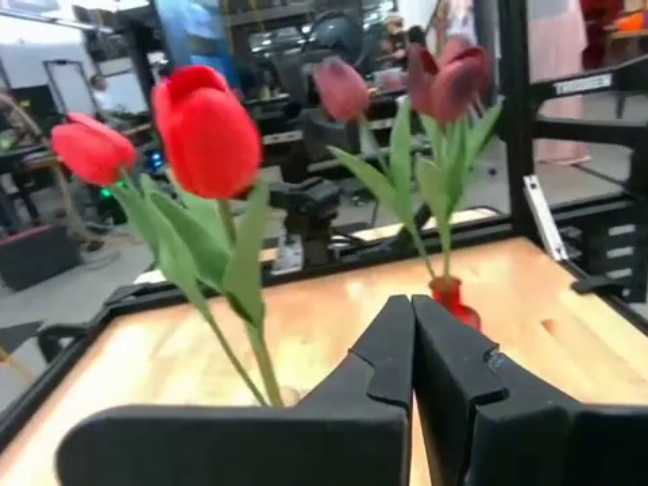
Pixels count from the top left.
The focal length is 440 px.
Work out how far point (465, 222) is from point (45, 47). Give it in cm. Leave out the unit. 524.6
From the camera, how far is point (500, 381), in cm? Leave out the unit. 6.2
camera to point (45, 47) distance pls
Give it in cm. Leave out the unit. 464.7
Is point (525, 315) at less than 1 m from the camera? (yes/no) Yes.
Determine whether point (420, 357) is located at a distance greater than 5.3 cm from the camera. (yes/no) Yes.
